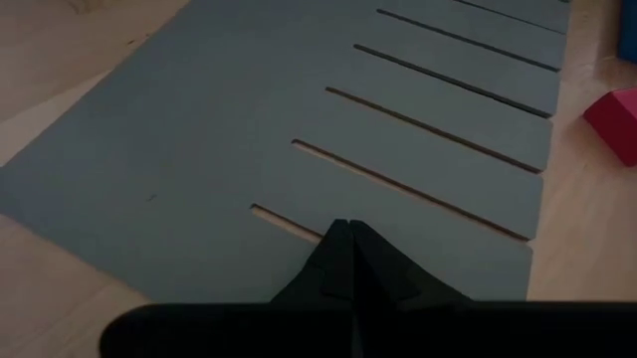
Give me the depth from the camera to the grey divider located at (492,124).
That's 132 mm.
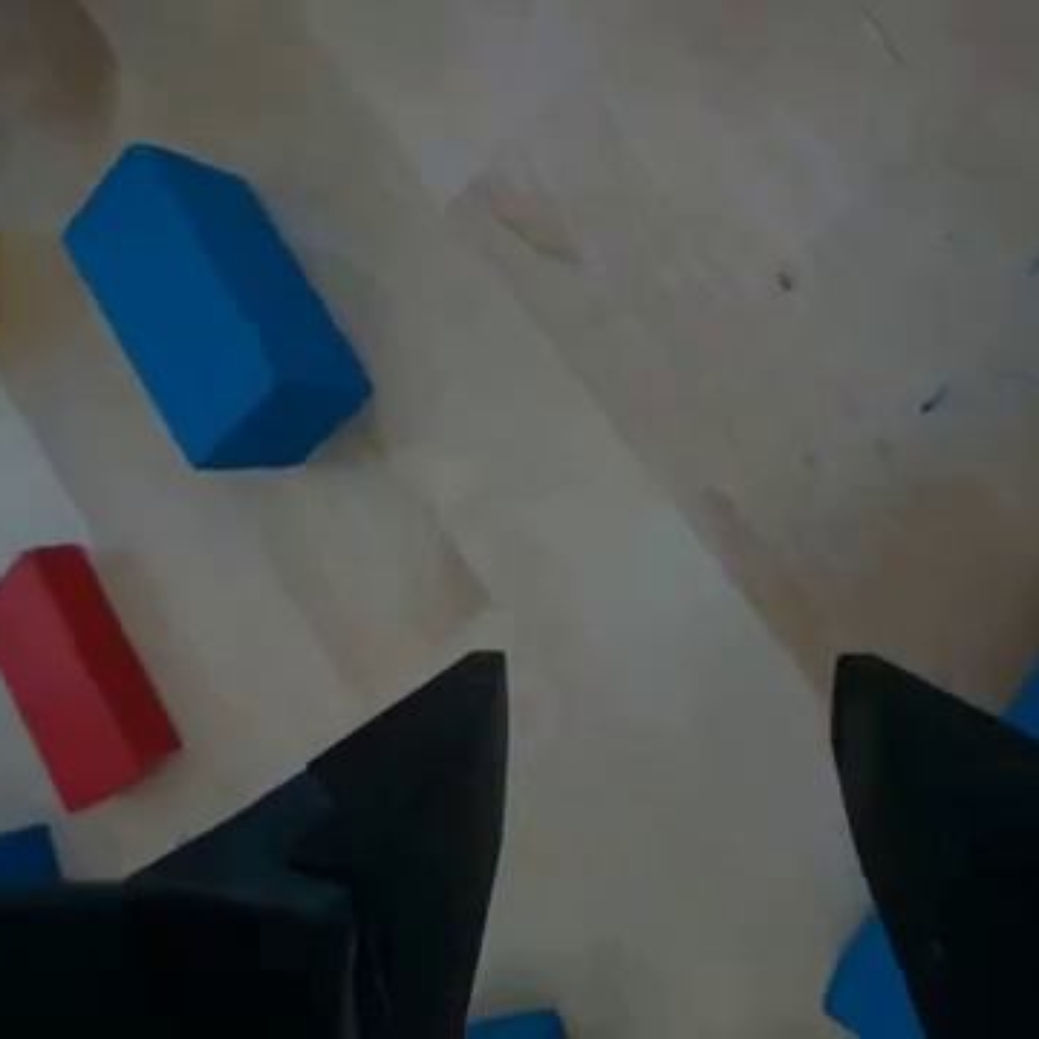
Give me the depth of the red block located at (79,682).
That's 220 mm.
